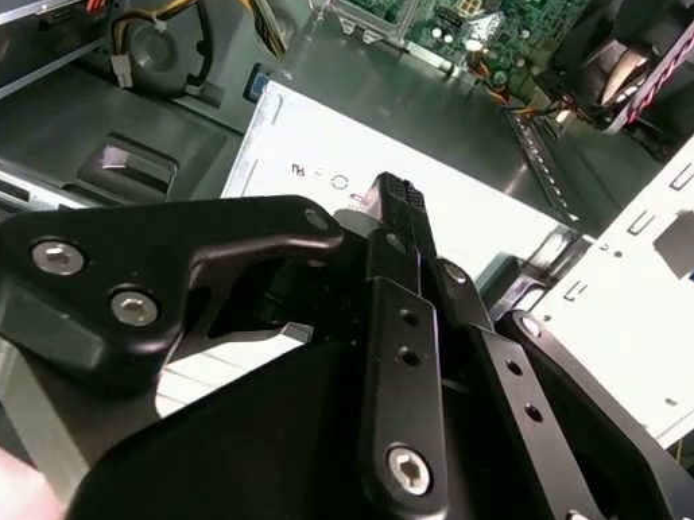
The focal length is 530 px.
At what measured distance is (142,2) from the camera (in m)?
0.317

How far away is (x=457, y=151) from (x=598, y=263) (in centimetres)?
7.3

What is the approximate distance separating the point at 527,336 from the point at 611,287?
0.359 m

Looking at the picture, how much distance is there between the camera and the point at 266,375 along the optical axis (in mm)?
80

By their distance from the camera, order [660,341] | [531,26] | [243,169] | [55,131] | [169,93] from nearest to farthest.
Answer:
[243,169] → [55,131] → [531,26] → [169,93] → [660,341]

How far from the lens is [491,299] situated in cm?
23.3

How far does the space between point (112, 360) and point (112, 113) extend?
11.29 inches

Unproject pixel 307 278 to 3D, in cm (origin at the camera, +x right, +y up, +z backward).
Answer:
(-0.8, -0.4, -11.3)

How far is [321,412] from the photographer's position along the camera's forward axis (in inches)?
3.06

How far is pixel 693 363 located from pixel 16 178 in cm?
52.6

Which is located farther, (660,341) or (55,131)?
(660,341)

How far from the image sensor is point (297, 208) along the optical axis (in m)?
0.116

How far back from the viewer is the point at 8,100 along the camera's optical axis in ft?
0.901

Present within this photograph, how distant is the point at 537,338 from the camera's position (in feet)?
0.380

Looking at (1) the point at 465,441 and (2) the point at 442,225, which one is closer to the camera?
(1) the point at 465,441

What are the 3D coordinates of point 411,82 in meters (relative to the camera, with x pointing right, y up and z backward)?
(0.033, 0.092, -0.272)

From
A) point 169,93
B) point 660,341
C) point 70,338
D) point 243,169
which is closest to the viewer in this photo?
point 70,338

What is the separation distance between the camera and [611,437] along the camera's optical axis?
0.094m

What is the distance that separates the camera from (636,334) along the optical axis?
454mm

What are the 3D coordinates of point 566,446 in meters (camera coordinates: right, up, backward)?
(0.033, -0.028, -0.080)

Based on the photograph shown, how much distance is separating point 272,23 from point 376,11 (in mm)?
60

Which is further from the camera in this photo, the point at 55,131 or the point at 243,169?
the point at 55,131
